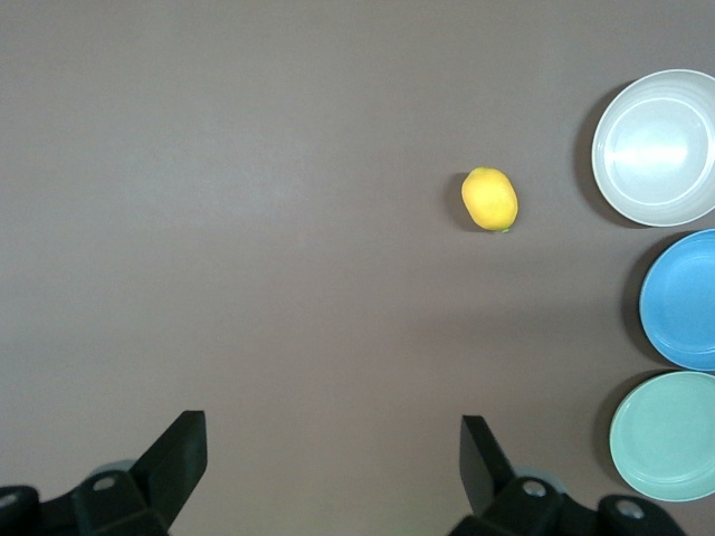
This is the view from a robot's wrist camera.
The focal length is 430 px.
The direct distance between the yellow lemon @ x=489, y=200 and the surface at x=514, y=135 works out to 0.12 metres.
The direct distance between the blue plate @ x=684, y=300 and the surface at x=522, y=362 works out to 0.24 metres.
The direct distance between the surface at x=554, y=289 and the mint green plate @ x=668, y=436 works out to 0.28 metres.
The direct distance between the beige plate @ x=657, y=147 and the surface at x=587, y=486 works out to 0.50 metres.
